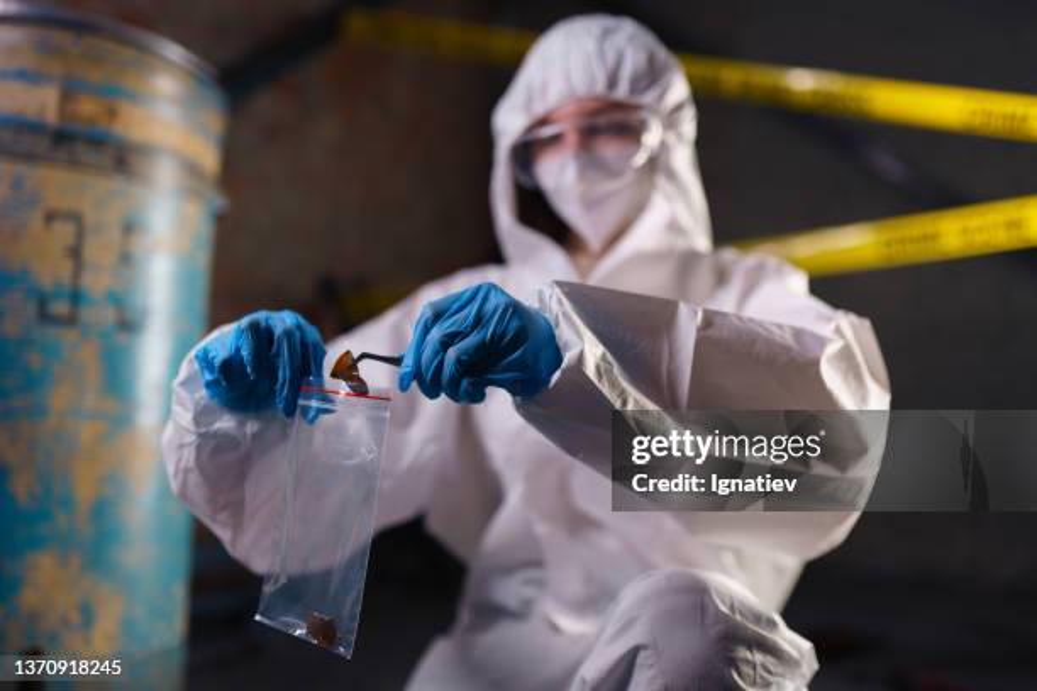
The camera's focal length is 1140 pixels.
Comparing how far the white face mask and the blue nitrile glove at [480, 346] are from the camera, the farther is the white face mask.
In camera coordinates, the point at [182, 453] has a depth of 90.6 cm.
Checking the point at [68, 588] against the point at [332, 473], the one with less depth is the point at [332, 473].
Taking depth into account, the blue nitrile glove at [480, 346] and the safety glasses at [590, 139] are 38.0 cm apart.
